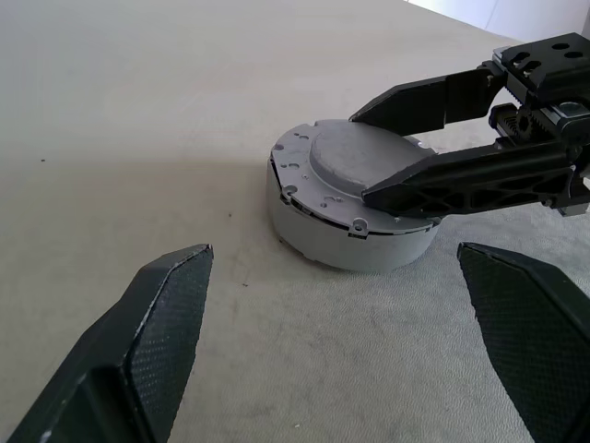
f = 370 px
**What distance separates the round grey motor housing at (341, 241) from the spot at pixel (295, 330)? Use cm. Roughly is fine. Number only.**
4

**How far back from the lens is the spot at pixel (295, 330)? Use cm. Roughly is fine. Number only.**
16

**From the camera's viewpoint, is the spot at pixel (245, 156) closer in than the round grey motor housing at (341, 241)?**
No.

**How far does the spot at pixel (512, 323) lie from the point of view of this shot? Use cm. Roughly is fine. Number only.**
8

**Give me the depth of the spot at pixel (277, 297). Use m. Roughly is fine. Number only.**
0.17

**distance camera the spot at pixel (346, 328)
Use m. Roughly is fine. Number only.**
0.16

